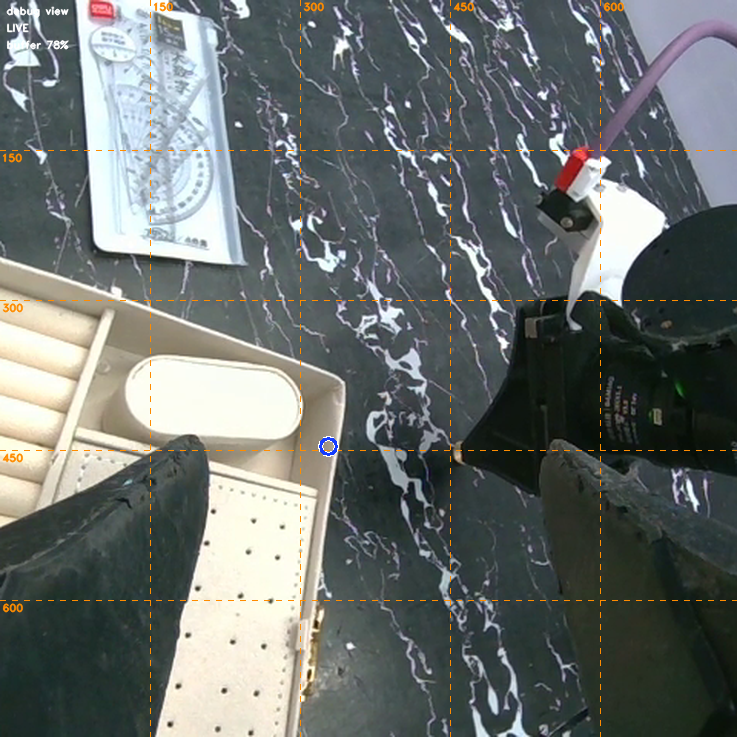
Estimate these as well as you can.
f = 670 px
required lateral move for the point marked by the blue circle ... left
